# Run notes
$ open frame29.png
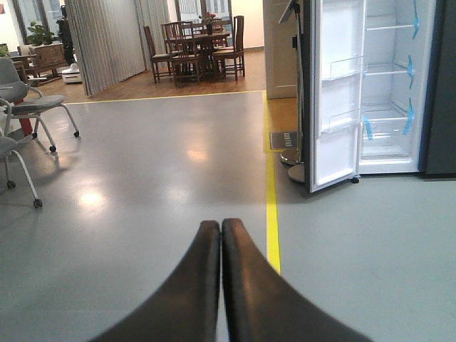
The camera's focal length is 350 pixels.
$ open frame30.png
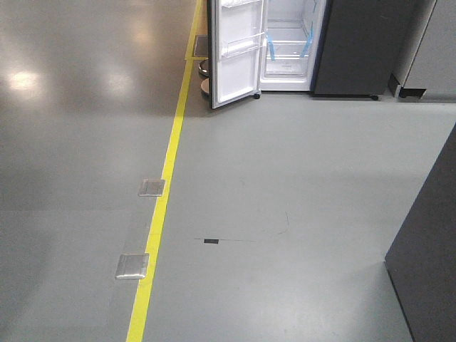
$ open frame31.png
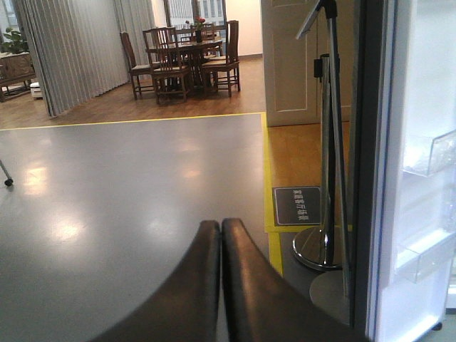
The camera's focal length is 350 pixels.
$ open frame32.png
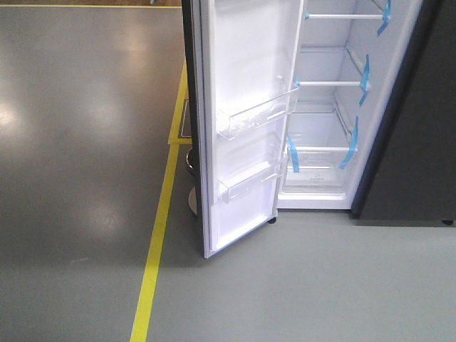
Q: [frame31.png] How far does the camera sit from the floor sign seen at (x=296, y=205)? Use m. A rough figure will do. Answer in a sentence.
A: Its depth is about 2.1 meters.
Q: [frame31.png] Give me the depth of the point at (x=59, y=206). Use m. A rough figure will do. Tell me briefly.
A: 2.4 meters from the camera.
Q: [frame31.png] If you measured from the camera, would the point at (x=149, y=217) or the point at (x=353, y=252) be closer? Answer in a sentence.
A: The point at (x=353, y=252) is nearer the lens.
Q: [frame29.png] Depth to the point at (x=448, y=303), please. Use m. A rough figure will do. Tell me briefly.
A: Estimated at 1.2 meters.
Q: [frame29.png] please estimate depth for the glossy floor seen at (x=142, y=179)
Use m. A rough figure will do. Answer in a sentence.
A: It's 2.5 meters away.
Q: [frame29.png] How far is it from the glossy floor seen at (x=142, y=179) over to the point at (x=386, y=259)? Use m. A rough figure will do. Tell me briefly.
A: About 1.7 meters.
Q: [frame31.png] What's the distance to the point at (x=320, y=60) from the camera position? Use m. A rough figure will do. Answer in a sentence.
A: It's roughly 1.3 meters from the lens.
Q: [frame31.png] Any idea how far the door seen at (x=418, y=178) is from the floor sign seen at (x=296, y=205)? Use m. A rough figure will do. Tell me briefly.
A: Somewhere around 1.2 meters.
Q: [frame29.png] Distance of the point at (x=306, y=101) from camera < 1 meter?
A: no
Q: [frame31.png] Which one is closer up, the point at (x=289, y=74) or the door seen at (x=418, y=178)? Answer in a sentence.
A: That's the door seen at (x=418, y=178).
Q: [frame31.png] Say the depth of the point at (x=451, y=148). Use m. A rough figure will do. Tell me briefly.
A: 0.9 meters.
